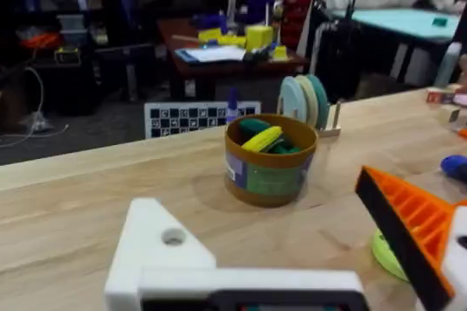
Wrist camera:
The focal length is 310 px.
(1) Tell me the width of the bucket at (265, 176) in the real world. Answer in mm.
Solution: 119 mm
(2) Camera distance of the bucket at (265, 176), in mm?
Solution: 444 mm
